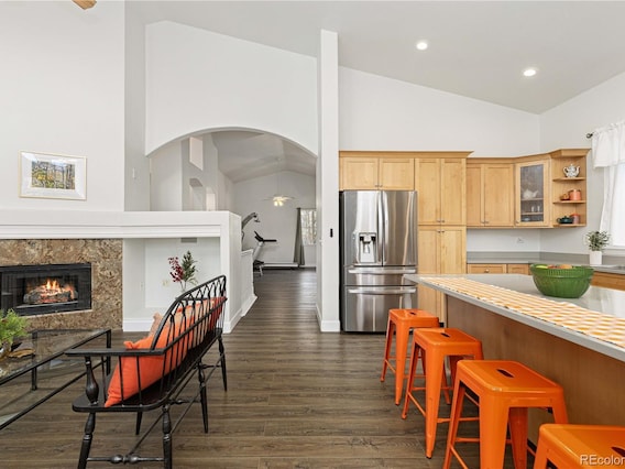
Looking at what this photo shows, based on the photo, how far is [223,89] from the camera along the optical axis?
4778mm

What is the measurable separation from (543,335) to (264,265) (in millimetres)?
10969

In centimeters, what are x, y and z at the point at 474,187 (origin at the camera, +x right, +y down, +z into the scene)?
(233, -68, 484)

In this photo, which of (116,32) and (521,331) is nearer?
(521,331)

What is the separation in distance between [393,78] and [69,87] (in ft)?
14.3

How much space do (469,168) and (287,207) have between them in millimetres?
8609

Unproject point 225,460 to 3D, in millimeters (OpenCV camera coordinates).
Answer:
(-472, 1214, 1746)

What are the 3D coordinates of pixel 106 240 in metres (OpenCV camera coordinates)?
(-2.64, 0.08, 4.09)

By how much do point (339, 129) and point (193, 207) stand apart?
3.37 meters

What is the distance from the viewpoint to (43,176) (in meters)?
3.78

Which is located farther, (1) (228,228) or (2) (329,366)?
(1) (228,228)

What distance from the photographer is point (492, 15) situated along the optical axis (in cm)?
350

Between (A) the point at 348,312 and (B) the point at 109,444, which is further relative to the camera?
(A) the point at 348,312

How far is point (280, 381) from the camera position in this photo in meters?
2.70

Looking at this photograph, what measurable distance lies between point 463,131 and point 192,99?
4118 millimetres

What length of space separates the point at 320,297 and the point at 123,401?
3097mm

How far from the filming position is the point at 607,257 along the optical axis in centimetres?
407

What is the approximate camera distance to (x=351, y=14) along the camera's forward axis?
3832 mm

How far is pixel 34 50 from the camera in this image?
378 cm

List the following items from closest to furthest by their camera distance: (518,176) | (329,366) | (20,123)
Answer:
(329,366)
(20,123)
(518,176)

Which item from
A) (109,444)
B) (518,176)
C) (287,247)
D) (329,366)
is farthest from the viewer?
(287,247)

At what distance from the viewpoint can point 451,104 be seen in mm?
5108

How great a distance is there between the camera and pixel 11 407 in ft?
5.88
